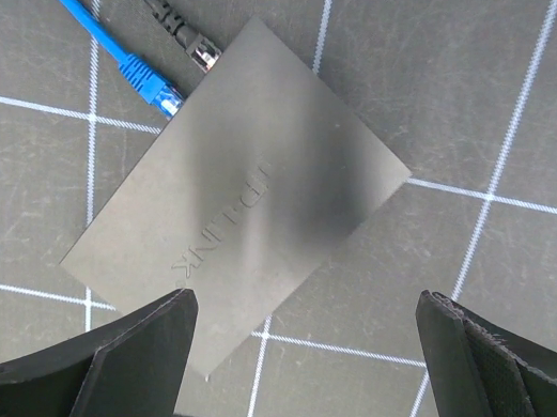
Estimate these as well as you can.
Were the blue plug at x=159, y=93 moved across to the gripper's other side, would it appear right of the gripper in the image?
yes
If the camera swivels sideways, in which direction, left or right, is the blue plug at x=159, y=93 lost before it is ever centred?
right
